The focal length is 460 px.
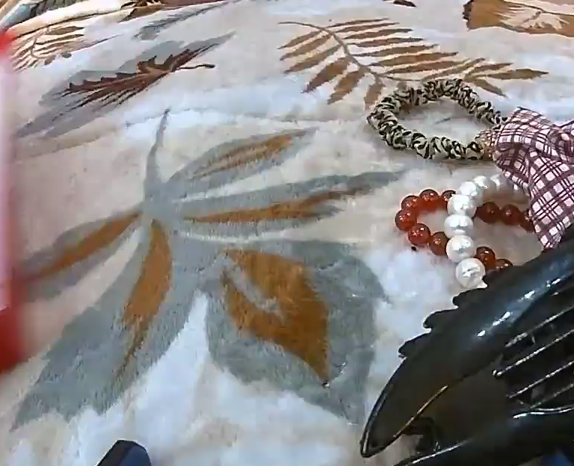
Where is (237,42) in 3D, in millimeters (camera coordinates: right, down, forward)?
(-38, -137, 309)

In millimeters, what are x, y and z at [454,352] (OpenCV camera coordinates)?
(32, 23, 82)

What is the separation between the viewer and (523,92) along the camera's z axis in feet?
0.721

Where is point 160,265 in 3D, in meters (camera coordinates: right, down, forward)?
(-0.044, 0.010, 0.154)

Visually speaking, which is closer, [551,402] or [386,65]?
[551,402]

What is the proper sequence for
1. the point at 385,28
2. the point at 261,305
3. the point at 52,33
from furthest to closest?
the point at 52,33 → the point at 385,28 → the point at 261,305

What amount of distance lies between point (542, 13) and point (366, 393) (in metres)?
0.412

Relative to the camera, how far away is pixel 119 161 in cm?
20.6

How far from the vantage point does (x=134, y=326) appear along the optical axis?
0.448ft

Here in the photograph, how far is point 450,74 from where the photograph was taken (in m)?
0.239

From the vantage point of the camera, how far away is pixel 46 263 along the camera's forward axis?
165 millimetres

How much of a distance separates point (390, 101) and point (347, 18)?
0.539ft

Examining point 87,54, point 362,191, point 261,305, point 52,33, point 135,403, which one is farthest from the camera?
point 52,33

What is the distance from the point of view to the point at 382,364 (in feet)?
0.384

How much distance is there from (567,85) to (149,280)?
246 mm

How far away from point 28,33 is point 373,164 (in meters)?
0.515

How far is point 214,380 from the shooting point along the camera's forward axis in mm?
119

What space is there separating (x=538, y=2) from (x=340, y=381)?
47.2 centimetres

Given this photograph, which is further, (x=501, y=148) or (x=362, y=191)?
(x=362, y=191)

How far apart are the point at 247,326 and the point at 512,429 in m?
0.079

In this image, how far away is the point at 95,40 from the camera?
41.5 cm

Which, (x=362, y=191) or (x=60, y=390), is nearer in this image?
(x=60, y=390)

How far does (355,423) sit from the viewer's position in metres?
0.105
